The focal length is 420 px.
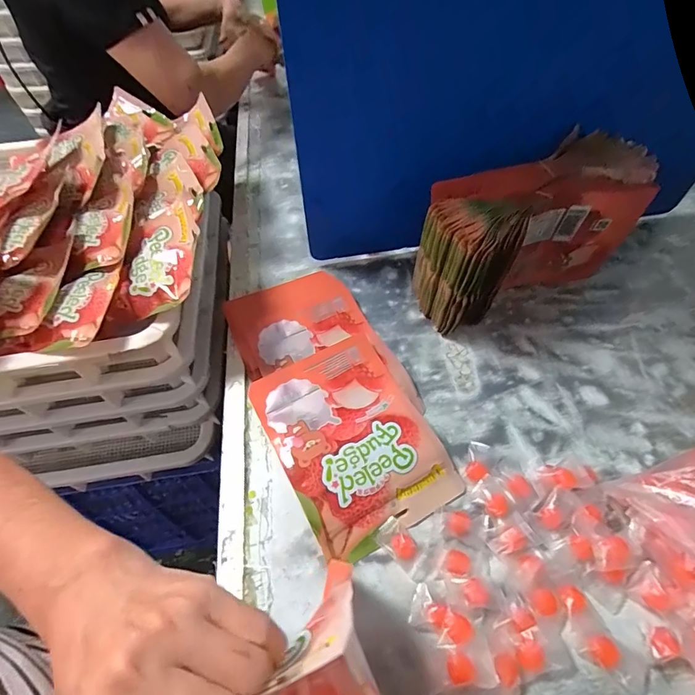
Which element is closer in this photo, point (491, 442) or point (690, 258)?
point (491, 442)

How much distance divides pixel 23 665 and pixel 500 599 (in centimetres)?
33.8

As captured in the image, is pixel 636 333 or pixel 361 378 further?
pixel 636 333

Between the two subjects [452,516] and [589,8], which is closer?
[452,516]

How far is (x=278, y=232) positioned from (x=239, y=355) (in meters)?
0.262

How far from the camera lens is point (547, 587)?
0.366 m

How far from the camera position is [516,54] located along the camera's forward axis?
0.497 meters

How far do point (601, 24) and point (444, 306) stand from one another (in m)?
0.390

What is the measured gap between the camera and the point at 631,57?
21.47 inches

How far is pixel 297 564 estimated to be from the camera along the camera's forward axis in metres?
0.395

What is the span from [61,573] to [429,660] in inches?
11.06

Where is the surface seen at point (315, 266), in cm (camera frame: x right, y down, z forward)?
(-5.0, -12.6, 64.6)

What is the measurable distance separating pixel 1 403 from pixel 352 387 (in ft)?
1.376

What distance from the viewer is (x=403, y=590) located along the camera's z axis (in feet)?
1.243

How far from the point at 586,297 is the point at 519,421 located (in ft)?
0.782

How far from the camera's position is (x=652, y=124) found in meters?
0.611

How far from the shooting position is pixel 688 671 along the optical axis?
33.8cm

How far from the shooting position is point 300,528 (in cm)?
41.5

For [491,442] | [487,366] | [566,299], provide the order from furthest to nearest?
1. [566,299]
2. [487,366]
3. [491,442]

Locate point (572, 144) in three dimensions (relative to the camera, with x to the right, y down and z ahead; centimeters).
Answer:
(27.9, -25.1, 51.4)

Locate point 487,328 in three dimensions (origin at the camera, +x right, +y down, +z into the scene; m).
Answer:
(0.188, -0.025, 0.558)

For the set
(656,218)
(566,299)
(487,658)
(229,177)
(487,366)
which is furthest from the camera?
(229,177)

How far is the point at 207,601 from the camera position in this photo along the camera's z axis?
0.182 metres
